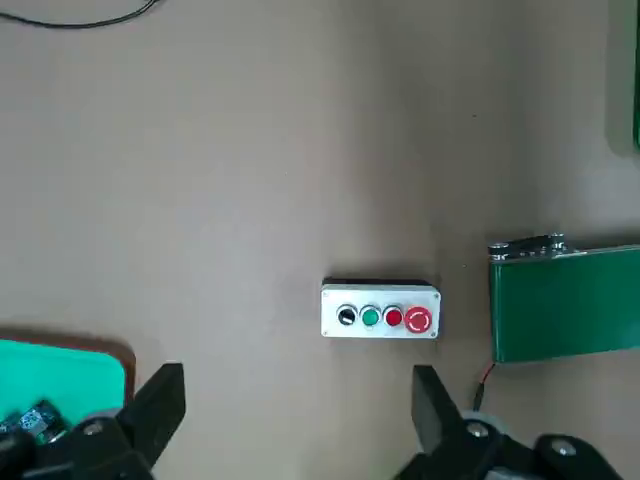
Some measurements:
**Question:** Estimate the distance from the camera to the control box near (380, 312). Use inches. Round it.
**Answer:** around 22 inches

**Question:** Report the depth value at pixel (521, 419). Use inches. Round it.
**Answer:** around 26 inches

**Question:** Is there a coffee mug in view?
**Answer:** No, there isn't one.

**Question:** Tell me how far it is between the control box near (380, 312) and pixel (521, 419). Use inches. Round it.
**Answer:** around 14 inches

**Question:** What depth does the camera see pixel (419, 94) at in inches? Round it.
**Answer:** around 23 inches

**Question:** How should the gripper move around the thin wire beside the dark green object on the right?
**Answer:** Steer clear so it doesn't snag.

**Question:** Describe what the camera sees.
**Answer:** A small light-coloured panel with a row of round controls sits near the middle of a plain beige surface. A dark green object with a wire by it is on the right, and part of a bright green object shows at the lower left. Two black gripper fingers reach in from the bottom, and a black cable crosses the top left corner.

